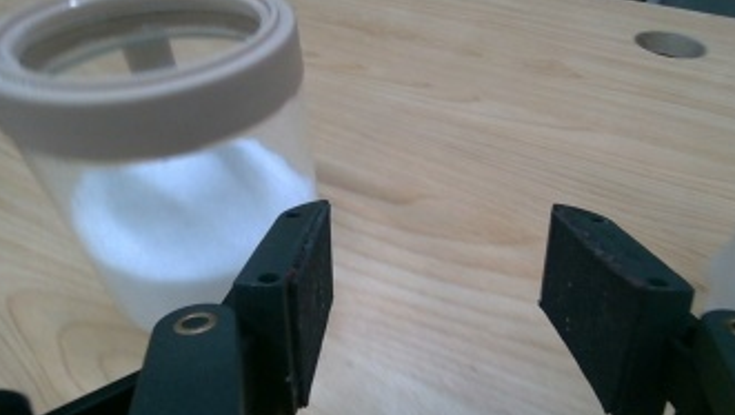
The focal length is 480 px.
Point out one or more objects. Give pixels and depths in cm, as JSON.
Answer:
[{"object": "jar", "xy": [163, 147], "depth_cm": 11.2}]

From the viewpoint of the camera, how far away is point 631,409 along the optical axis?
73 mm

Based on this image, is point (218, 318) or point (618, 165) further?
point (618, 165)

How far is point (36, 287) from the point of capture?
0.19 metres

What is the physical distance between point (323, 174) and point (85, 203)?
11.9 cm

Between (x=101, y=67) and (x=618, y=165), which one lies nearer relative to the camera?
(x=101, y=67)

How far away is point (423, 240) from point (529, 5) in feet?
0.96

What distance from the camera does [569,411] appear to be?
0.462 feet

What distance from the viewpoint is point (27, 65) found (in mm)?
131

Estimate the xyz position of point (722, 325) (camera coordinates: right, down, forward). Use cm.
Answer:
(4.9, 1.6, 6.3)

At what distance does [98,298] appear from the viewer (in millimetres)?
180

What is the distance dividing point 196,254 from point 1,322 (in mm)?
91

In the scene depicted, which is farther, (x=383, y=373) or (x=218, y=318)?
(x=383, y=373)

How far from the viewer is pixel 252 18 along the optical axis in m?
0.15

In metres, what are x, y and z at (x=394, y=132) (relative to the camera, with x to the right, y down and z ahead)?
(0.015, -0.040, 0.259)

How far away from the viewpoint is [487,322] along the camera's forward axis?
0.17 meters

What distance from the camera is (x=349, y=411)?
144 millimetres

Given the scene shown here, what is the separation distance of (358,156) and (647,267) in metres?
0.18
